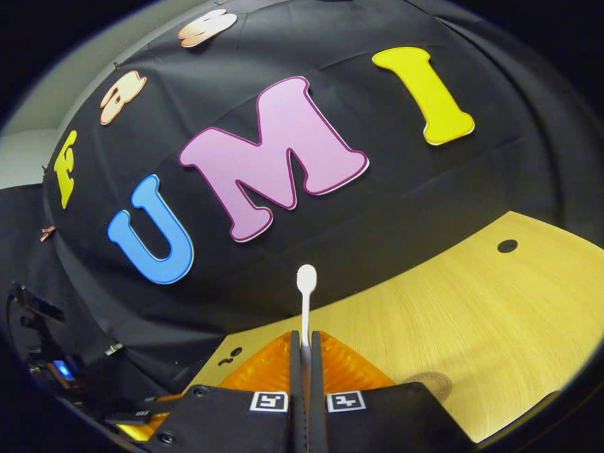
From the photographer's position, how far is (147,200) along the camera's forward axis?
48.2cm

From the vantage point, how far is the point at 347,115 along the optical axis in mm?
405

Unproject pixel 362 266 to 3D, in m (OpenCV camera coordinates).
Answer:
(0.153, 0.113, 0.533)

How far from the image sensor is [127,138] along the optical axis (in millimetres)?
439

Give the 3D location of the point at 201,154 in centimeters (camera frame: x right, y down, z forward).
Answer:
(-22.6, -18.9, 44.4)

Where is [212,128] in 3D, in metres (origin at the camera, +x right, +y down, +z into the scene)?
(-0.198, -0.253, 0.424)

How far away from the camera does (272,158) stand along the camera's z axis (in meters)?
0.445

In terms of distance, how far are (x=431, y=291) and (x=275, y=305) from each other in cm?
41.6

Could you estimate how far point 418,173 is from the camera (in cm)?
44.2

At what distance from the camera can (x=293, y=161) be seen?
0.447 meters

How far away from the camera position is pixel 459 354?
21.3cm

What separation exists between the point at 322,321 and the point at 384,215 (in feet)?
1.124

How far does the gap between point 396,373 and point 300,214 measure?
1.333 ft

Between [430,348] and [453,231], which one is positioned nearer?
[430,348]

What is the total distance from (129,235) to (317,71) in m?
0.695

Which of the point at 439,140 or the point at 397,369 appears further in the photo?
the point at 439,140

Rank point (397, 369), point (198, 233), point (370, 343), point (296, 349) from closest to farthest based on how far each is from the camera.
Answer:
point (296, 349) < point (397, 369) < point (370, 343) < point (198, 233)

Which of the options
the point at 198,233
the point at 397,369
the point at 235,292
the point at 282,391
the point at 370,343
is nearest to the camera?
the point at 282,391

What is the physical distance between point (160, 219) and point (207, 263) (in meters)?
0.185

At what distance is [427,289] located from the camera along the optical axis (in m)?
0.418

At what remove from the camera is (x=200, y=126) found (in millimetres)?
424

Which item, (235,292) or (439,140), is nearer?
(439,140)

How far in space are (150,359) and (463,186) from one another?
4.336ft
